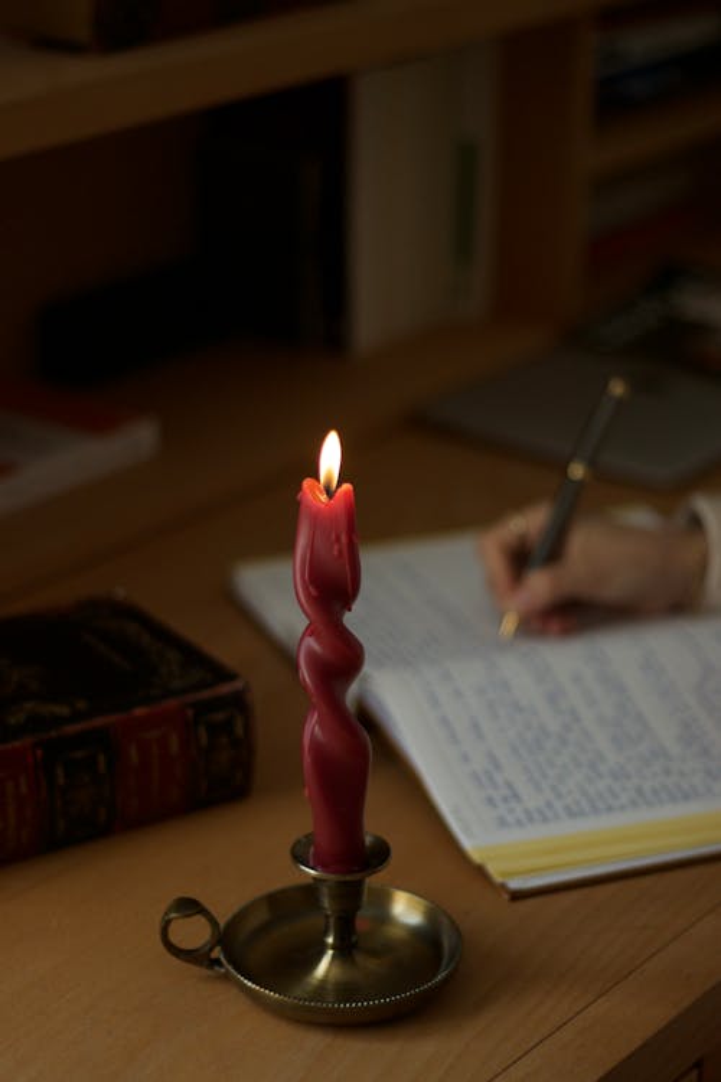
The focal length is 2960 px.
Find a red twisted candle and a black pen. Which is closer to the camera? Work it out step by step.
Red twisted candle: pixel (332, 665), depth ≈ 111.0 cm
Black pen: pixel (571, 488), depth ≈ 145.8 cm
Depths: 111.0 < 145.8
Closer: red twisted candle
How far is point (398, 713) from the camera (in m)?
1.311
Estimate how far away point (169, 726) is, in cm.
125.4
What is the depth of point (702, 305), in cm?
185.1
